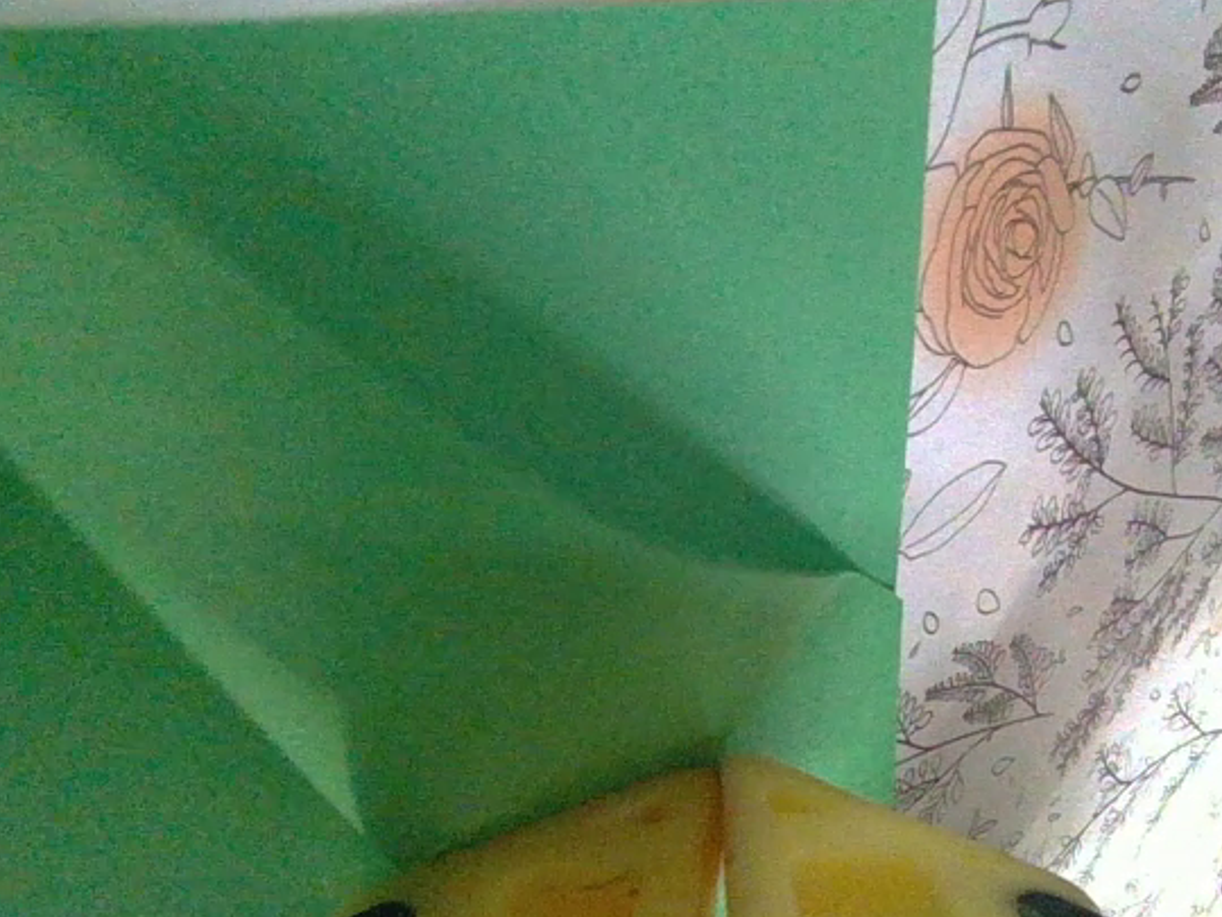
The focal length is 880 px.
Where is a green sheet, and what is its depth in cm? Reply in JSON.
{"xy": [444, 365], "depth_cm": 6.1}
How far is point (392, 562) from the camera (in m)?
0.064
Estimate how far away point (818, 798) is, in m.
0.080
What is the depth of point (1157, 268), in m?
0.123
